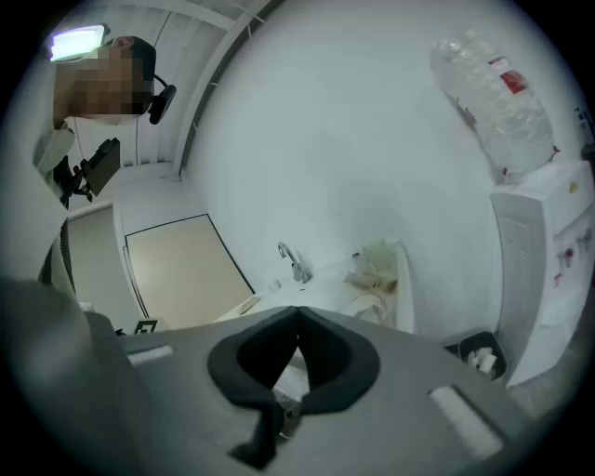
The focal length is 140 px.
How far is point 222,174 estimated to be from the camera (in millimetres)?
1041

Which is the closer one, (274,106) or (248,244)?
(274,106)

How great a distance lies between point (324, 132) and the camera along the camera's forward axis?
52.4 centimetres

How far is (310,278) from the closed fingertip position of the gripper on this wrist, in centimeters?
67.1

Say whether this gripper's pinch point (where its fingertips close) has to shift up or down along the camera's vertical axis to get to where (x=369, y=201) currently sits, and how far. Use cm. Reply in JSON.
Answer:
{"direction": "up", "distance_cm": 18.9}

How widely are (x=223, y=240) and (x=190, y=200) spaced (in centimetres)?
79.5

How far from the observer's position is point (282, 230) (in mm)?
815

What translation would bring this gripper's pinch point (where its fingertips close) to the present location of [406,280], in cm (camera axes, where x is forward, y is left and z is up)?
(17.5, -26.8, -5.5)

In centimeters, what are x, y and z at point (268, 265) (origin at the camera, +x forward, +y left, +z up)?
(98.4, 22.2, -21.5)

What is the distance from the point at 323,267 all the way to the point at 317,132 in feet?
2.143

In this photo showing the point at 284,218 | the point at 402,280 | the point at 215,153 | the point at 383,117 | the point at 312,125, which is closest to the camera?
the point at 402,280

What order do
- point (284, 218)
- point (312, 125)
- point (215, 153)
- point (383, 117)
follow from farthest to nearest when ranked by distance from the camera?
point (215, 153) → point (284, 218) → point (312, 125) → point (383, 117)

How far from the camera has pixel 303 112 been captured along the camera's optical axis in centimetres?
54.2

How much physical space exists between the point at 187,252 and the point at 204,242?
19.1cm

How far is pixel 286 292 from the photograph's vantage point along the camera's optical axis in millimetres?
782

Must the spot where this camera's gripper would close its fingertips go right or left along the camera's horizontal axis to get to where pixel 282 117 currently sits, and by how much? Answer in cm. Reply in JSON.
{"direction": "left", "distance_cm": 8.2}

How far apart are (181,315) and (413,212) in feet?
5.113

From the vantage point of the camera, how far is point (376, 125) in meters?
0.404

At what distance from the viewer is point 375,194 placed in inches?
19.32

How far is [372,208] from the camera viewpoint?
0.510 meters

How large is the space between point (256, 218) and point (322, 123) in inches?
27.03

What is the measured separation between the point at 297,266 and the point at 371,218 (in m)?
0.409

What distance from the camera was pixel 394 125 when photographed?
367 mm

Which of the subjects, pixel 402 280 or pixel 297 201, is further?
pixel 297 201

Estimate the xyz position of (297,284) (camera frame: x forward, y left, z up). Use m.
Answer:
(0.787, 0.006, -0.281)

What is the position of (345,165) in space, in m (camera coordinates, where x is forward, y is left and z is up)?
(0.523, -0.190, 0.286)

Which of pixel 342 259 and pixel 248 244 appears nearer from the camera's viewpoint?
pixel 342 259
